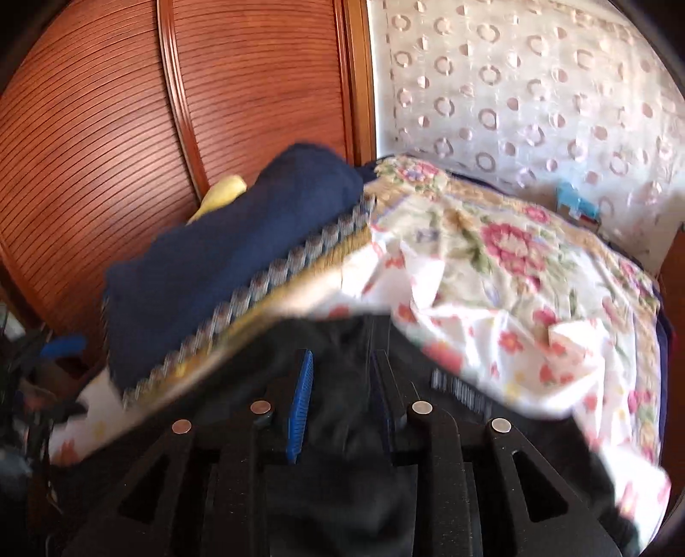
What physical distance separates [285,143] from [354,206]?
77.5cm

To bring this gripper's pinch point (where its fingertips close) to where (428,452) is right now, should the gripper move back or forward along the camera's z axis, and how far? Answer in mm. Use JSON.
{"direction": "back", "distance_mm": 75}

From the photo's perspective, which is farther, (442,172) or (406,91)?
(406,91)

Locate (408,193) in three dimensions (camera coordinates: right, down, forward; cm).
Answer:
(24.5, -35.7, 89.1)

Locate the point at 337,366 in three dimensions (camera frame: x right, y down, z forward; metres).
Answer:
(-0.002, 0.048, 0.168)

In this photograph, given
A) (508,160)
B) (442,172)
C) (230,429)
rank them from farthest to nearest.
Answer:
(508,160) > (442,172) > (230,429)

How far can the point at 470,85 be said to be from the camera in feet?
3.618

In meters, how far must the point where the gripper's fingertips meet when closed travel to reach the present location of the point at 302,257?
0.074

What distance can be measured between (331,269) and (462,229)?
0.680 meters

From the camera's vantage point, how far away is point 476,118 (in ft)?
4.031

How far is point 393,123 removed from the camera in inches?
64.53

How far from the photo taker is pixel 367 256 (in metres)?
0.516

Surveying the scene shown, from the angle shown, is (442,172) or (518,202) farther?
(442,172)

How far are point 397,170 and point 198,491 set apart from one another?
3.668 ft

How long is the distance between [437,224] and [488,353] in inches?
18.97

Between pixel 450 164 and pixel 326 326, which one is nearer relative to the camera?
pixel 326 326

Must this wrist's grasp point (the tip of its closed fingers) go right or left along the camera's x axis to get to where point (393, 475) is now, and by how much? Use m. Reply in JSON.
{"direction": "right", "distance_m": 0.027}

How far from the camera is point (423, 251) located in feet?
2.142

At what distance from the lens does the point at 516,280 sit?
564 mm

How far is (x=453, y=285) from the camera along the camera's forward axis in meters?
0.562

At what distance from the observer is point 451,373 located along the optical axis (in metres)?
0.188

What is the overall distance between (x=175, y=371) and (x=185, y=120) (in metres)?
0.688

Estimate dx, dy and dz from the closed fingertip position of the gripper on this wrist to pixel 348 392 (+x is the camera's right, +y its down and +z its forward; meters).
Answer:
(0.004, 0.024, 0.023)

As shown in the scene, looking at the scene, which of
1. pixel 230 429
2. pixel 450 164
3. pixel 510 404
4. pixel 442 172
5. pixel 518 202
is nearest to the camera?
pixel 230 429

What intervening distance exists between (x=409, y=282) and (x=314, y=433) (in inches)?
14.24

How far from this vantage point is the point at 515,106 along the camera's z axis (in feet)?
3.300

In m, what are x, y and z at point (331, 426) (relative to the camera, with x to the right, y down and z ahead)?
(-0.005, 0.075, 0.136)
